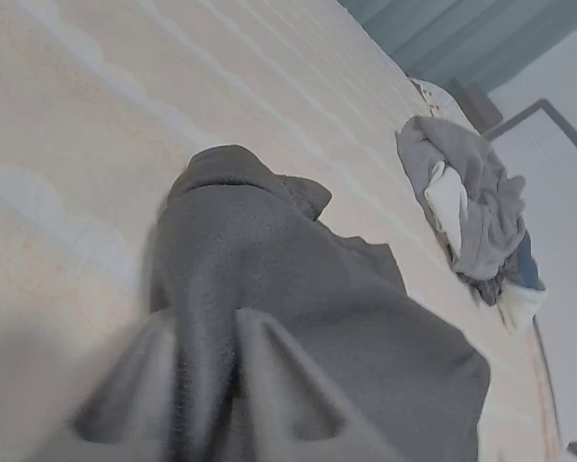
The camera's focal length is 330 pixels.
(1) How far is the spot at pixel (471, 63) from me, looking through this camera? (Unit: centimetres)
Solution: 148.7 centimetres
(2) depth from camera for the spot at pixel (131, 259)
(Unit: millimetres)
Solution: 109 millimetres
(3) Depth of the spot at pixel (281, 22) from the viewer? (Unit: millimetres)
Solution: 352 millimetres
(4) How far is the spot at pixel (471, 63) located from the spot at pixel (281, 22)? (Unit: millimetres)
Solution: 1574 millimetres
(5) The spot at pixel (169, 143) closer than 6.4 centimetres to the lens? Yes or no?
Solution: No
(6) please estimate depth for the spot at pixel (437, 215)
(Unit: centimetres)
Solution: 43.5 centimetres
